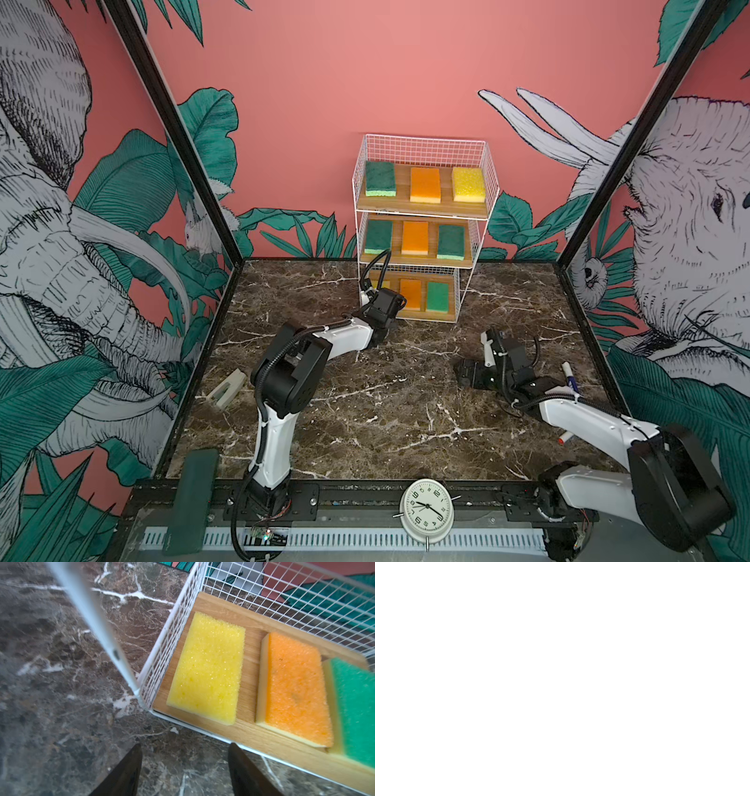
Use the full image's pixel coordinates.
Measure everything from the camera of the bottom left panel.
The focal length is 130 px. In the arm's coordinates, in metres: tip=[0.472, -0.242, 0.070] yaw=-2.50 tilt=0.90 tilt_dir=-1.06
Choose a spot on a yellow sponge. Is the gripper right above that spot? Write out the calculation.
Yellow sponge: at (209, 669)
Where the gripper would land: (174, 747)
Offset right in the picture ≈ 0.034 m
Offset up in the picture ≈ 0.073 m
Picture right, in the arm's axes = (cos(yaw), sin(yaw)) = (cos(-2.50), sin(-2.50)) = (-0.801, -0.598)
Picture up, in the arm's axes = (-sin(yaw), cos(yaw)) = (0.598, -0.801)
Move = offset right * picture right + offset up * picture up = 0.034 * (-0.801, -0.598) + 0.073 * (0.598, -0.801) = (0.016, -0.079) m
Target = tip + move = (0.472, -0.242) + (0.016, -0.079) = (0.488, -0.321) m
Length of the move = sqrt(0.016^2 + (-0.079)^2) = 0.081 m
Lined up (within 0.02 m)? 0.081 >= 0.02, so no
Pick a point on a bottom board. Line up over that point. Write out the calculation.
Bottom board: at (263, 739)
Where the gripper would land: (174, 747)
Offset right in the picture ≈ 0.096 m
Offset up in the picture ≈ 0.005 m
Picture right, in the arm's axes = (cos(yaw), sin(yaw)) = (cos(-2.50), sin(-2.50)) = (-0.801, -0.598)
Picture up, in the arm's axes = (-sin(yaw), cos(yaw)) = (0.598, -0.801)
Move = offset right * picture right + offset up * picture up = 0.096 * (-0.801, -0.598) + 0.005 * (0.598, -0.801) = (-0.074, -0.061) m
Target = tip + move = (0.472, -0.242) + (-0.074, -0.061) = (0.398, -0.303) m
Length of the move = sqrt((-0.074)^2 + (-0.061)^2) = 0.096 m
Lined up before the move (within 0.02 m)? 0.096 >= 0.02, so no
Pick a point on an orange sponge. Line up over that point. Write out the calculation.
Orange sponge: at (294, 692)
Where the gripper would land: (174, 747)
Offset right in the picture ≈ 0.133 m
Offset up in the picture ≈ 0.052 m
Picture right, in the arm's axes = (cos(yaw), sin(yaw)) = (cos(-2.50), sin(-2.50)) = (-0.801, -0.598)
Picture up, in the arm's axes = (-sin(yaw), cos(yaw)) = (0.598, -0.801)
Move = offset right * picture right + offset up * picture up = 0.133 * (-0.801, -0.598) + 0.052 * (0.598, -0.801) = (-0.075, -0.121) m
Target = tip + move = (0.472, -0.242) + (-0.075, -0.121) = (0.397, -0.363) m
Length of the move = sqrt((-0.075)^2 + (-0.121)^2) = 0.142 m
Lined up before the move (within 0.02 m)? 0.142 >= 0.02, so no
